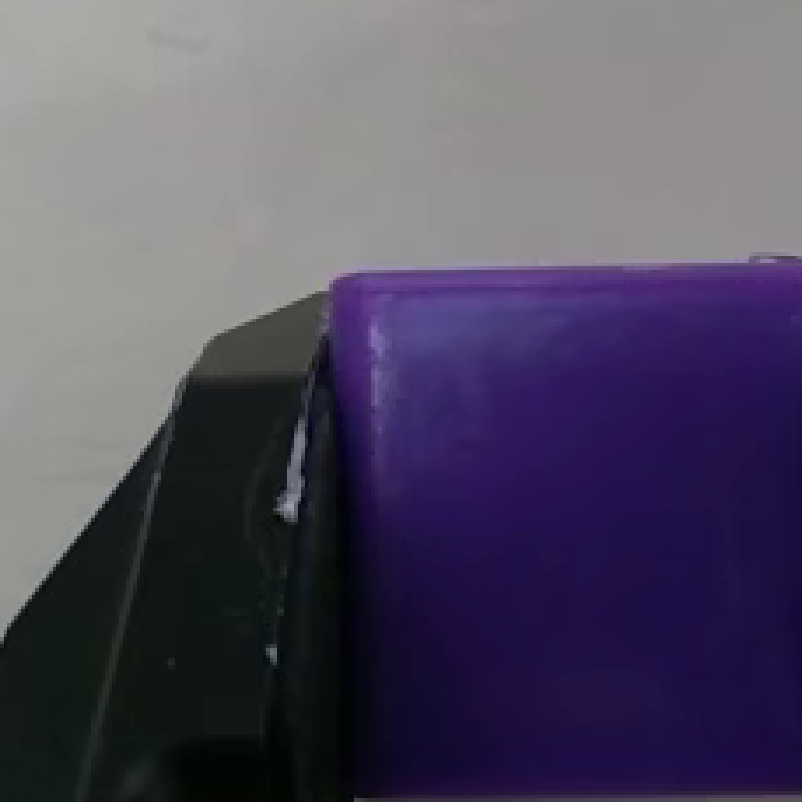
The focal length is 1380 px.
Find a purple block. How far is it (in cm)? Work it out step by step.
Pixel: (586, 457)
Edges: (585, 271), (597, 793)
Apparent span = √((597 - 585)² + (793 - 271)²) = 522 px
Physical span ≈ 2.9 cm
Depth = focal length · physical span / apparent span = 1380 · 2.9 / 522 = 7.7 cm
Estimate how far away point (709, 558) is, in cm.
7.6
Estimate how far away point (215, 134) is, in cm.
11.0
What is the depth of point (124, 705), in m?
0.060
